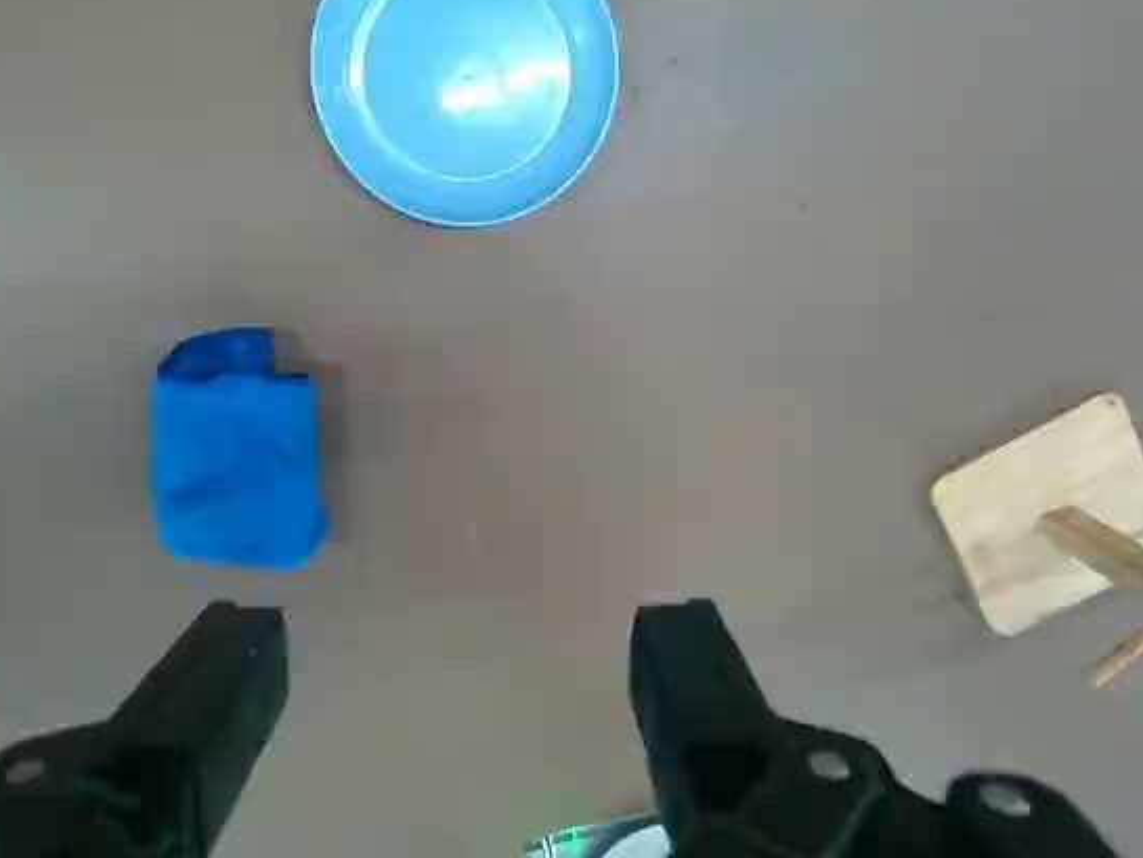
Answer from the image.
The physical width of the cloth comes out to 12 centimetres.
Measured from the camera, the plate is 53 centimetres away.
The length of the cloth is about 17 centimetres.
